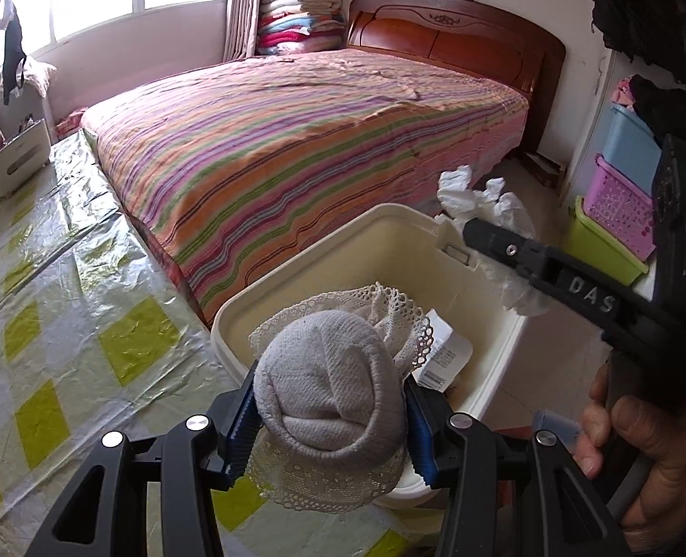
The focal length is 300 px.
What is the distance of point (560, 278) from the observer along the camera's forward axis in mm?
93

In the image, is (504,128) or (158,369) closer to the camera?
(158,369)

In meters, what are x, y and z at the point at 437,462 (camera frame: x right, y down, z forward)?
(0.024, 0.046, 0.062)

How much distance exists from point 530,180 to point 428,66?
939 millimetres

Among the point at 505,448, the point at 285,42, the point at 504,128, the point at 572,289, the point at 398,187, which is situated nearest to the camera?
the point at 505,448

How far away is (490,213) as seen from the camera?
16.3cm

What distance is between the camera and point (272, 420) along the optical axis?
0.09 metres

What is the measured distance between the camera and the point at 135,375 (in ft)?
0.50

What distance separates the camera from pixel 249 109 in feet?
1.57

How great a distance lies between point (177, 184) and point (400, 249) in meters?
0.28

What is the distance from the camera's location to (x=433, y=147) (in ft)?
2.15

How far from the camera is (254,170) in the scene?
34.5 centimetres

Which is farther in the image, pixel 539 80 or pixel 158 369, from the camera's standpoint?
pixel 539 80

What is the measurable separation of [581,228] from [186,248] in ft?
4.07

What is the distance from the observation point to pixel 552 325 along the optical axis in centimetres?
79.6

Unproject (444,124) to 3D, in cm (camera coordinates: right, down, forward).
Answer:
(26.3, -39.8, 66.9)

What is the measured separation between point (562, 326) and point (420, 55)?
6.319 feet

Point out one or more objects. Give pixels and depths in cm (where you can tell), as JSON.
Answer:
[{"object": "cream bin", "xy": [310, 270], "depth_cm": 23.1}, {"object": "rolled lace-trimmed sock", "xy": [330, 397]}]
